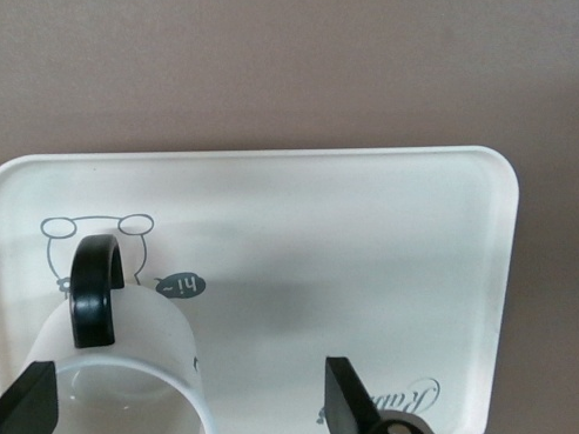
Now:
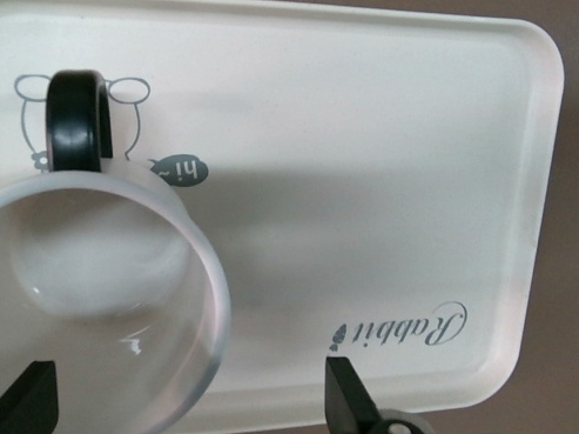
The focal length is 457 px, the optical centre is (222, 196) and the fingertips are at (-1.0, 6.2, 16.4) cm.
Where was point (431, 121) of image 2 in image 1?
[402, 231]
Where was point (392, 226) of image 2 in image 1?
[369, 319]
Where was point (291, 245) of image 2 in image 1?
[281, 339]
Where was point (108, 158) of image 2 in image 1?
[120, 288]
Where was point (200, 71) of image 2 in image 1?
[195, 205]
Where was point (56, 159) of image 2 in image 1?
[80, 326]
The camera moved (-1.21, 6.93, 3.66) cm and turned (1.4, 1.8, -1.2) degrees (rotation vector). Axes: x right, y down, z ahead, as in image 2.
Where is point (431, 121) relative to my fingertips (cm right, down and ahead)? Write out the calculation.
Same point in image 1: (402, 231)
Lens distortion: small
With the camera's turn undone = (402, 231) rotated by (-1.4, -1.8, 1.2) degrees = (385, 245)
Disparity in y = 245 - 121 = 124 px
Pixels from centre = 245 - 196 = 49 px
Depth = (focal length * move down - pixels from centre * move ahead) / disparity = (457 * 6.93 - 49 * 3.66) / 124 = (3167.01 - 179.34) / 124 = 2987.67 / 124 = 24.1 cm
Right of the camera = (x - centre x) * depth / focal length = (431 - 222) * 24.1 / 457 = 11.0 cm
Down from the camera = (y - centre y) * depth / focal length = (121 - 196) * 24.1 / 457 = -4.0 cm
Offset = (right, down, depth) - fingertips = (11.0, -4.0, 24.1) - (-1.0, 6.2, 16.4) = (12.0, -10.2, 7.7) cm
Between the fingers? no
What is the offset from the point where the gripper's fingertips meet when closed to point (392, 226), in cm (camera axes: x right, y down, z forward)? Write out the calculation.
Same point in image 1: (369, 319)
Lens distortion: small
With the camera's turn undone = (369, 319) rotated by (-1.4, -1.8, 1.2) degrees = (352, 333)
Disparity in y = 333 - 226 = 107 px
Pixels from centre = 333 - 196 = 137 px
Depth = (focal length * move down - pixels from centre * move ahead) / disparity = (457 * 6.93 - 137 * 3.66) / 107 = (3167.01 - 501.42) / 107 = 2665.59 / 107 = 24.9 cm
Right of the camera = (x - centre x) * depth / focal length = (392 - 222) * 24.9 / 457 = 9.3 cm
Down from the camera = (y - centre y) * depth / focal length = (226 - 196) * 24.9 / 457 = 1.6 cm
Offset = (right, down, depth) - fingertips = (9.3, 1.6, 24.9) - (-1.0, 6.2, 16.4) = (10.3, -4.6, 8.5) cm
Between the fingers? no
